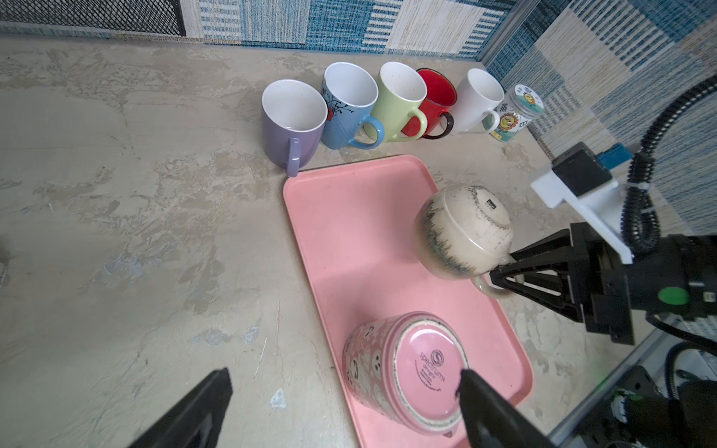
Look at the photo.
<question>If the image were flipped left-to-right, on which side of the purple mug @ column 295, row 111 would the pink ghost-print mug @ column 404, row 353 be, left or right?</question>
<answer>left</answer>
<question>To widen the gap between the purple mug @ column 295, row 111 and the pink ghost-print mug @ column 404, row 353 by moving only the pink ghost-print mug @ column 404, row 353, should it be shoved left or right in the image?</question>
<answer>right</answer>
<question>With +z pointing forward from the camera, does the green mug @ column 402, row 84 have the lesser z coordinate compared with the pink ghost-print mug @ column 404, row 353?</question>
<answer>no</answer>
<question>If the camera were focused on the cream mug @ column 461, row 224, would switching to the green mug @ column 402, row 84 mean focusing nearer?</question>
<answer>no</answer>
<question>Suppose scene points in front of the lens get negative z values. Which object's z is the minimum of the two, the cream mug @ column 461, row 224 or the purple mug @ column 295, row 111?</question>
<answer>the purple mug</answer>
